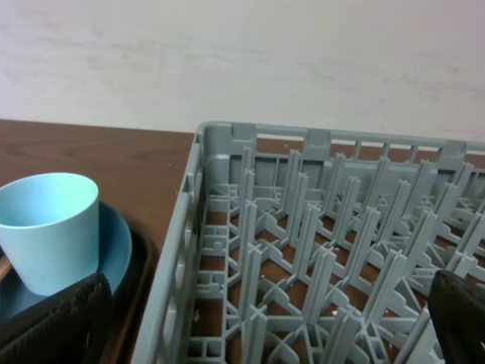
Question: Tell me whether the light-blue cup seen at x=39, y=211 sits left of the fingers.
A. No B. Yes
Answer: B.

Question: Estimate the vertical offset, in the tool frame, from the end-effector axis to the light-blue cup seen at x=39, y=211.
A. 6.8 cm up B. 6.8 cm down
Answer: B.

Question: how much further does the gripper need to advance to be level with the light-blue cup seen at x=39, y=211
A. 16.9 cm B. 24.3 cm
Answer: A.

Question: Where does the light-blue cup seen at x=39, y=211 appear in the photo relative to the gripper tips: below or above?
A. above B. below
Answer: A.

